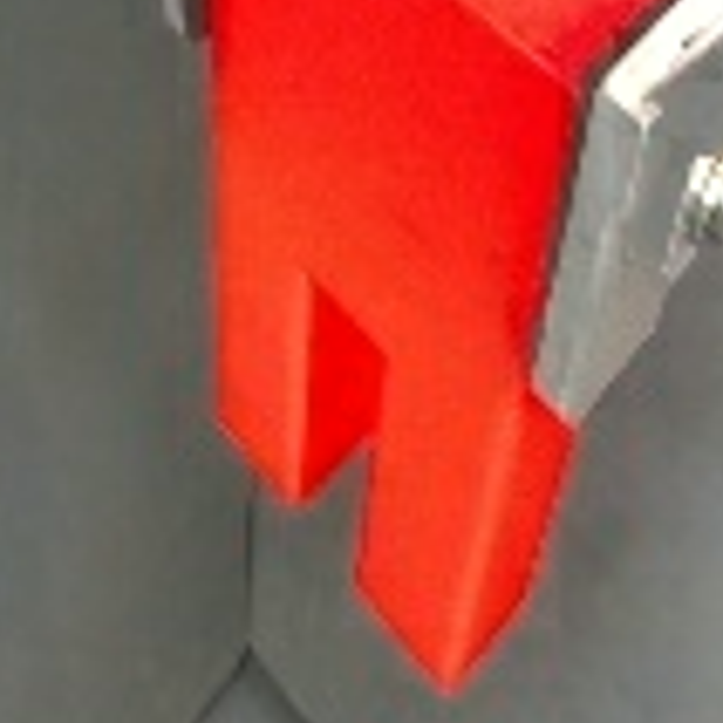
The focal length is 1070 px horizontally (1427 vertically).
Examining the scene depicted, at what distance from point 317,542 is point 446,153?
0.20 meters

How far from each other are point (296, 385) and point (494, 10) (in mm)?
78

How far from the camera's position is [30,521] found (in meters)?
0.28

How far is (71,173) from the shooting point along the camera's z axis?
279 mm

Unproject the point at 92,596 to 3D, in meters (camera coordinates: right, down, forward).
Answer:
(-0.074, 0.049, 0.292)

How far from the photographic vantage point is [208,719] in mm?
326

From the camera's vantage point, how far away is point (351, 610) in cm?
31.4

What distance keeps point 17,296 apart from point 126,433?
4.3cm

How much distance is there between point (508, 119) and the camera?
0.12 m

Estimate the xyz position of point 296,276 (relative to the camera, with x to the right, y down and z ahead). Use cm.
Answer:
(-1.0, -1.0, 17.2)

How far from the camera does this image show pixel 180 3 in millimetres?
159

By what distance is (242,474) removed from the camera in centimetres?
32.2

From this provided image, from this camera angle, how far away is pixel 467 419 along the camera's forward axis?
15.2cm

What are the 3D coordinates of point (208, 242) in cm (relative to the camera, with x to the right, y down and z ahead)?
(-4.5, -2.6, 30.8)

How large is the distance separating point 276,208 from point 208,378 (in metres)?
0.15

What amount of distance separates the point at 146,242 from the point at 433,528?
151 mm

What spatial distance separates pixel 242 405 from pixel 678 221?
106 mm

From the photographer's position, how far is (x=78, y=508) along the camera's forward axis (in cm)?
28.7
